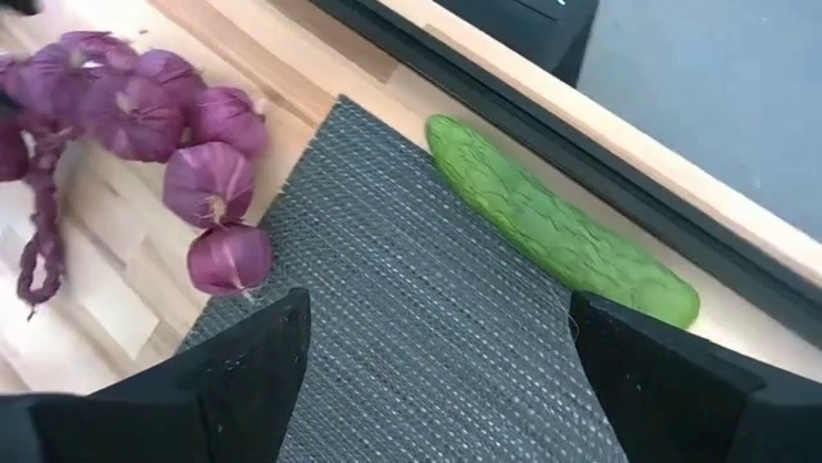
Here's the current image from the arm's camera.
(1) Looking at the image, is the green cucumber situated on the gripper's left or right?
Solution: right
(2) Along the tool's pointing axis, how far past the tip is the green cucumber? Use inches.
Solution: approximately 4.1 inches
